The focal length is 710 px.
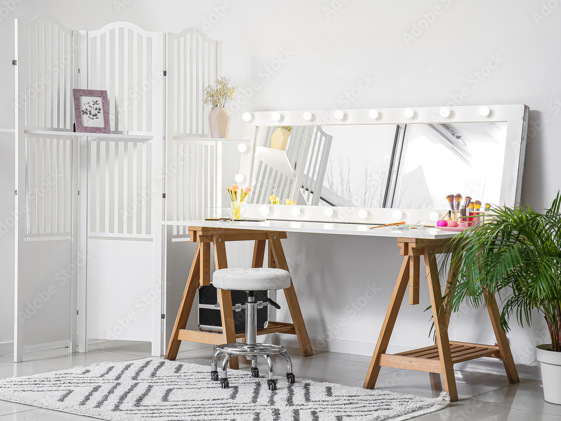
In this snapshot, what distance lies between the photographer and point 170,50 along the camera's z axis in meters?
4.43

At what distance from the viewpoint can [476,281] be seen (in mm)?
3165

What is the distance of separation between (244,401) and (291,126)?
194 centimetres

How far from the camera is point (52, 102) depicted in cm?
445

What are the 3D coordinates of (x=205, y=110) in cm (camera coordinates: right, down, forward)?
(-51, -67, 482)

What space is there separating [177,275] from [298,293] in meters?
0.81

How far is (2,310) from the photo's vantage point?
15.0ft

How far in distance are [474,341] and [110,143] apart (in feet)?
8.32

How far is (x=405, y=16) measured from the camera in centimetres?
428

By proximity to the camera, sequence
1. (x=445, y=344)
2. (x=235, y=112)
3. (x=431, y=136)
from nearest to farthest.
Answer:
(x=445, y=344) → (x=431, y=136) → (x=235, y=112)

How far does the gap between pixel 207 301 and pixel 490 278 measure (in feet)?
6.36

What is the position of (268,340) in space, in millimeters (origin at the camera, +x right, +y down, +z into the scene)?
(-81, 885, 4842)

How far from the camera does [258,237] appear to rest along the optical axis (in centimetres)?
432

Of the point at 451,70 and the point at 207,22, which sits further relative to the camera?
the point at 207,22

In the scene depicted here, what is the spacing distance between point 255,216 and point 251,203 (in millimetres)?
87

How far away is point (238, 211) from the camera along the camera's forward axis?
14.3ft

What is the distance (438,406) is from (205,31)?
10.3ft

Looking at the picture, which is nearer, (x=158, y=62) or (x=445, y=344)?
(x=445, y=344)

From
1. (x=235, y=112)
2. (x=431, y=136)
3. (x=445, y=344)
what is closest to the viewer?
(x=445, y=344)

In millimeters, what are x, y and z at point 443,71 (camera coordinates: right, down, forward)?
(956, -815, 4139)

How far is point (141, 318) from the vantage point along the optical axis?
14.8ft

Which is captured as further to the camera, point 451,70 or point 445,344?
point 451,70

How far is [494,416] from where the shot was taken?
308 centimetres
